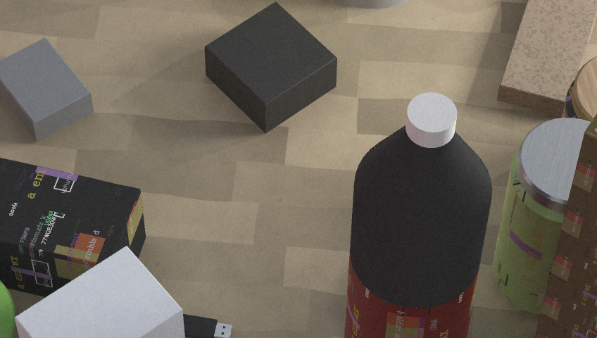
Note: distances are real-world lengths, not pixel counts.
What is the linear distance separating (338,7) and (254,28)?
0.326 ft

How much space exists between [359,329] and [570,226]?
183 mm

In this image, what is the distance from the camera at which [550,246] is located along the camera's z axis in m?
1.235

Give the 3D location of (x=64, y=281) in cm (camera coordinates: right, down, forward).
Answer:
(-17.5, 8.4, 129.4)

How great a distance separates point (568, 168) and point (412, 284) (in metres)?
0.166

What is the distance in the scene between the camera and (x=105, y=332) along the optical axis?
120.0 centimetres

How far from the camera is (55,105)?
139.5 centimetres

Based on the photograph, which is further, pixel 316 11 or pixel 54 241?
pixel 316 11

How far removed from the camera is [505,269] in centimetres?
129.8

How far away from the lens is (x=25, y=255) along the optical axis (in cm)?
127.8

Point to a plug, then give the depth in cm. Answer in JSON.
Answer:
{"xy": [205, 327], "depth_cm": 130.1}

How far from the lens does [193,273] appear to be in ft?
4.386

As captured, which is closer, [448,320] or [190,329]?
[448,320]

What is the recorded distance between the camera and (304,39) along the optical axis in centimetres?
142.1

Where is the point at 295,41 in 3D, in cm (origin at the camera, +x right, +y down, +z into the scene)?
(-0.3, -10.4, 141.9)

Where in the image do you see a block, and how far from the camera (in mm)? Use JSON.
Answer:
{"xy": [43, 89], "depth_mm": 1404}

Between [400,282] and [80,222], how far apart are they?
11.07 inches

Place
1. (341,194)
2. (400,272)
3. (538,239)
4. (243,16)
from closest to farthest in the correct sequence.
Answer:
(400,272)
(538,239)
(341,194)
(243,16)

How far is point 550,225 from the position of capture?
121.5 centimetres
